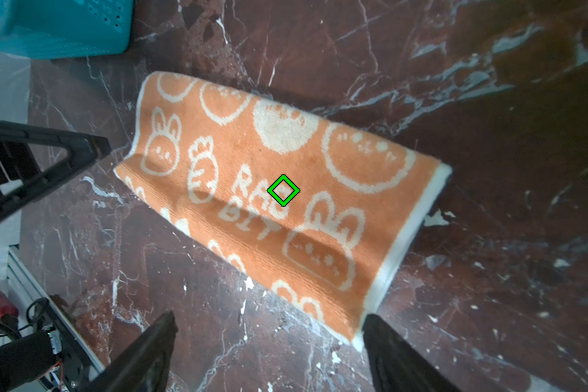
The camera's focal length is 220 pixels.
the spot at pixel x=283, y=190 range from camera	16 cm
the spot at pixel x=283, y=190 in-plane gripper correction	1 cm right; 2 cm up
